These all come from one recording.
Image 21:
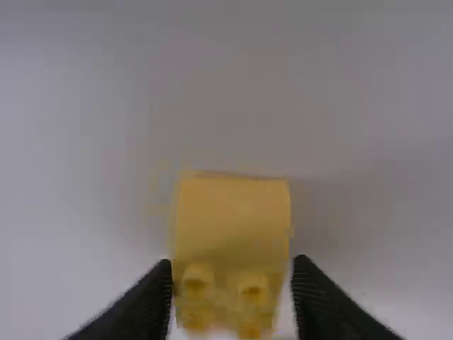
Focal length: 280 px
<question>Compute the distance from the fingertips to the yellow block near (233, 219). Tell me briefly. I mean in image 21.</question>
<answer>Approximately 1 inch.</answer>
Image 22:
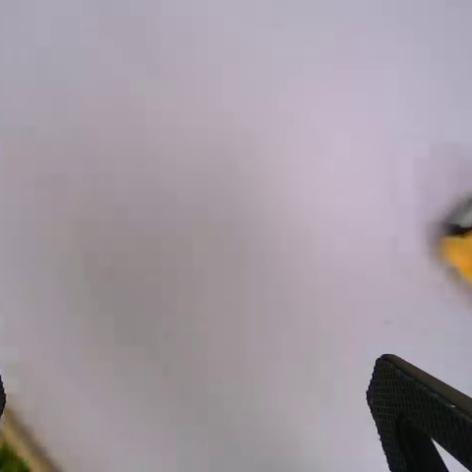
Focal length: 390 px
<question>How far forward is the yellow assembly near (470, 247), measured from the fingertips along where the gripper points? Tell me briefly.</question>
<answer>Approx. 4 inches.</answer>
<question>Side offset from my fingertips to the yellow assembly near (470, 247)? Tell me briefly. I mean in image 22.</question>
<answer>Estimate: 5 inches to the right.</answer>
